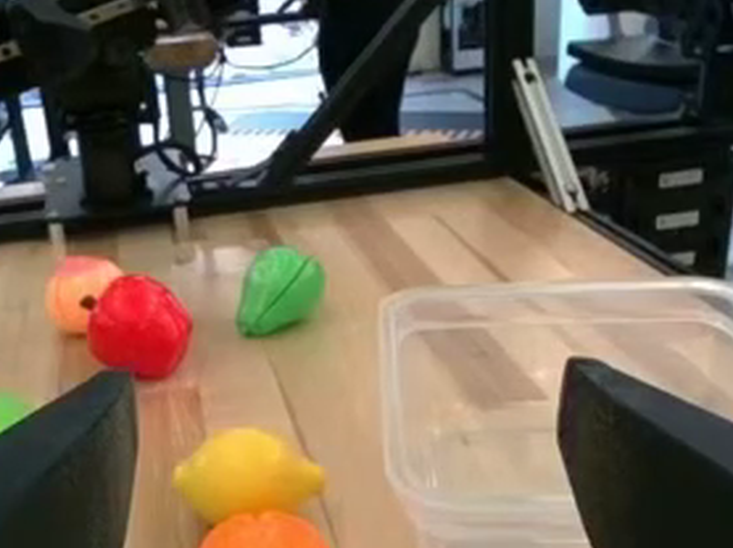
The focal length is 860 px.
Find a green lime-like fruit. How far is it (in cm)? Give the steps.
Location: (288, 275)
Opposite edges: (282, 248), (282, 328)
Size in pixels = 328 - 248 = 80 px
Real size ≈ 4.9 cm
Distance from the camera = focal length · real size / size in pixels = 860 · 4.9 / 80 = 52.7 cm
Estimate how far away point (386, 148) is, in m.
0.849
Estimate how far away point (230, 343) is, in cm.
52.7
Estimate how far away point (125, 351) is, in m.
0.478
